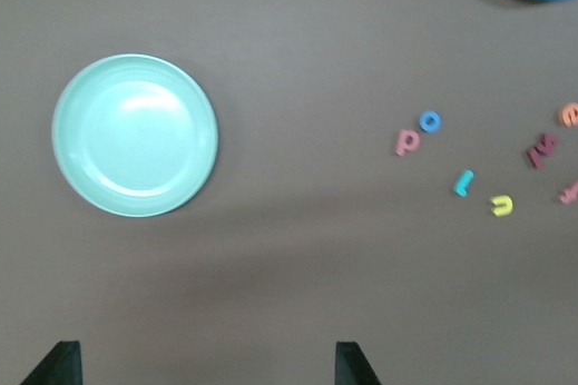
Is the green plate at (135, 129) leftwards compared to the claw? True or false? true
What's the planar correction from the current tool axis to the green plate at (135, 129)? The gripper should go 11.7 centimetres left and 10.1 centimetres up.
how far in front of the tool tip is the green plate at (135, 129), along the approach 38.6 centimetres more.
